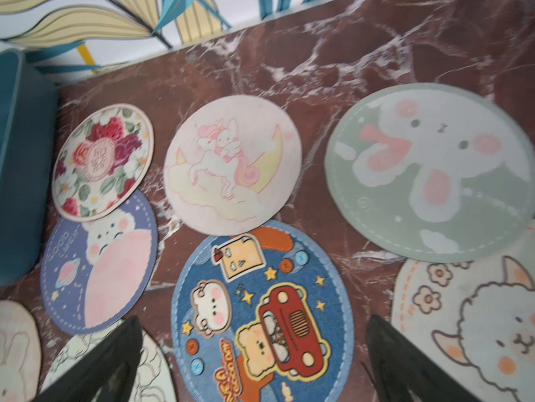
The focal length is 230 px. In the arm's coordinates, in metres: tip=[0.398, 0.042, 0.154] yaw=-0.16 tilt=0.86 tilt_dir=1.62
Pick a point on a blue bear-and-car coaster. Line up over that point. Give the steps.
Blue bear-and-car coaster: pixel (263, 313)
Where the gripper would land: (286, 307)
Gap right in the picture ≈ -0.022 m
Gap up in the picture ≈ -0.006 m
Picture right, in the arm's axes = (cos(yaw), sin(yaw)) = (cos(-0.16), sin(-0.16)) = (0.987, -0.159)
Picture up, in the arm's axes = (-sin(yaw), cos(yaw)) = (0.159, 0.987)
Move = gap right · picture right + gap up · picture up = -0.022 · (0.987, -0.159) + (-0.006) · (0.159, 0.987) = (-0.023, -0.002) m
Target = tip + move = (0.398, 0.042) + (-0.023, -0.002) = (0.375, 0.040) m
Distance to move = √((-0.023)² + (-0.002)²) = 0.023 m
Already lined up (within 0.02 m)? 0.023 ≥ 0.02, so no
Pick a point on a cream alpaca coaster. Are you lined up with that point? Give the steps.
Cream alpaca coaster: pixel (493, 313)
Where the gripper would land: (286, 307)
Gap right in the picture ≈ 0.166 m
Gap up in the picture ≈ 0.000 m
Picture right, in the arm's axes = (cos(yaw), sin(yaw)) = (cos(-0.16), sin(-0.16)) = (0.987, -0.159)
Picture up, in the arm's axes = (-sin(yaw), cos(yaw)) = (0.159, 0.987)
Move = gap right · picture right + gap up · picture up = 0.166 · (0.987, -0.159) + 0.000 · (0.159, 0.987) = (0.164, -0.026) m
Target = tip + move = (0.398, 0.042) + (0.164, -0.026) = (0.562, 0.016) m
Distance to move = √(0.164² + (-0.026)²) = 0.166 m
Lined up (within 0.02 m)? 0.166 ≥ 0.02, so no
